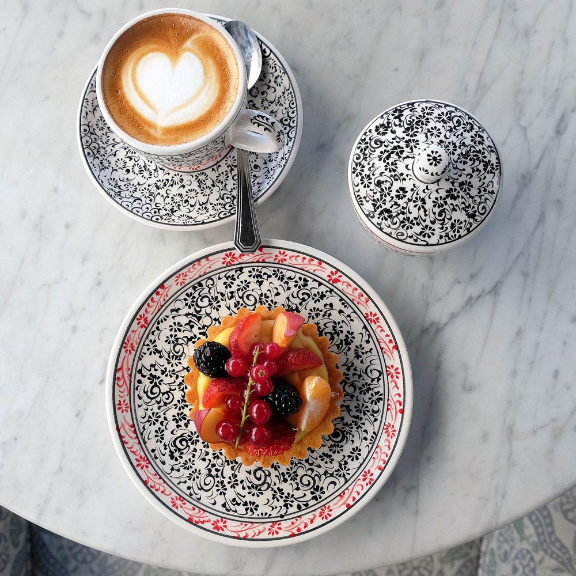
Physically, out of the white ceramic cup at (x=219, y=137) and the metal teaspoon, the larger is the metal teaspoon.
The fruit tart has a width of 8.9cm.
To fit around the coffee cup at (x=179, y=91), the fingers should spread 8.5cm.
